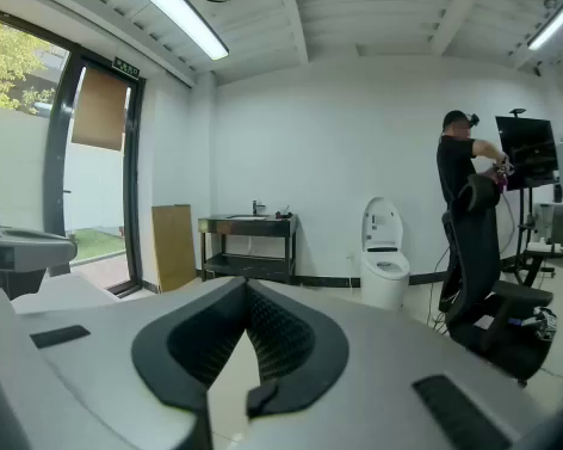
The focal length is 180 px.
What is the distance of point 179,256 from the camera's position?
6.539ft

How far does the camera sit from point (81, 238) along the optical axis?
1.092 meters

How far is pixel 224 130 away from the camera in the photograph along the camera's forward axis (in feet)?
6.897

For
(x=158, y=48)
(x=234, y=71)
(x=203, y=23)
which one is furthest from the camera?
(x=234, y=71)

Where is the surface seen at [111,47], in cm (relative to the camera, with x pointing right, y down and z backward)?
(-161.3, -168.5, -70.8)

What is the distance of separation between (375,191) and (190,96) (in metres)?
2.733

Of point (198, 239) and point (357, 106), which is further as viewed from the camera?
point (198, 239)

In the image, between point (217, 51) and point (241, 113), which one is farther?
point (241, 113)

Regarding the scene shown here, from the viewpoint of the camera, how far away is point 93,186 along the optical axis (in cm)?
114.7

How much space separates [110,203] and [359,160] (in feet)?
8.965

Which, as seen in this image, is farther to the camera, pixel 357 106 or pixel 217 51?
pixel 357 106

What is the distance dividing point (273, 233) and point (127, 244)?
1649 mm

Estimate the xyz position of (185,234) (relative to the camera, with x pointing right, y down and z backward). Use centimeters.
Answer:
(-119.7, 15.6, -208.7)

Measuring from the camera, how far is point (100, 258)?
4.380 ft

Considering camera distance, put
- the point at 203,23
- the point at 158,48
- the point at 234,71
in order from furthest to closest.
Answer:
the point at 234,71 → the point at 158,48 → the point at 203,23

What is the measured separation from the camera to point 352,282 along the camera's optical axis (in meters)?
2.083

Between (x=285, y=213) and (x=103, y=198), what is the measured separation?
195.1 centimetres

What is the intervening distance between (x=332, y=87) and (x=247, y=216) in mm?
1850

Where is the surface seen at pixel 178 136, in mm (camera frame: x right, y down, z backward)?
(-1283, -1086, -1833)

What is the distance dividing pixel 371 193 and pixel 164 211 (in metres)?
2.291

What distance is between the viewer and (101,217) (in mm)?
1285

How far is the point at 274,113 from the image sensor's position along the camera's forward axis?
1940mm

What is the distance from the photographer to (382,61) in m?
1.561
